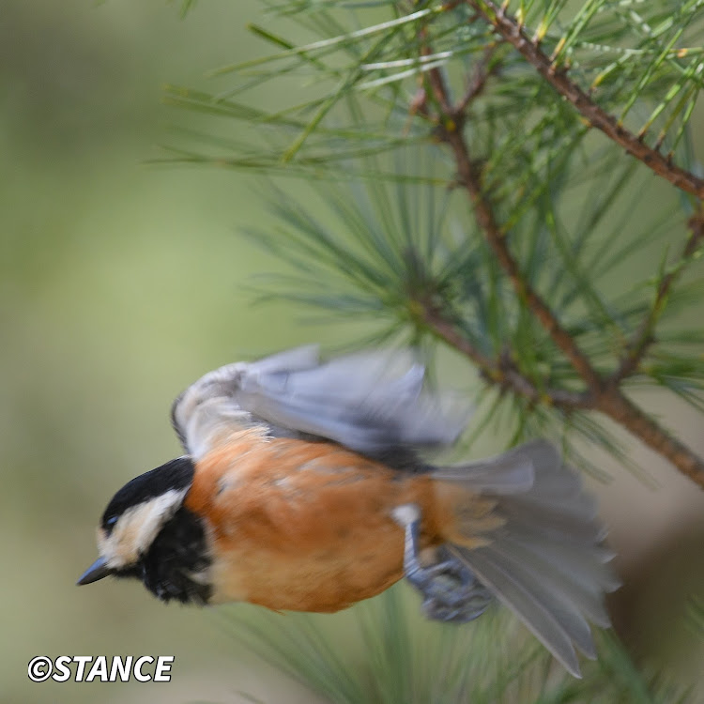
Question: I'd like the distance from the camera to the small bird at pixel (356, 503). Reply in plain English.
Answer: Depth: 38.3 centimetres.

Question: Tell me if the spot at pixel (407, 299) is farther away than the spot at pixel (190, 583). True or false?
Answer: True

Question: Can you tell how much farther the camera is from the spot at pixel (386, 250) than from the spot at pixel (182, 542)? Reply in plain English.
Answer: Roughly 7.8 centimetres.

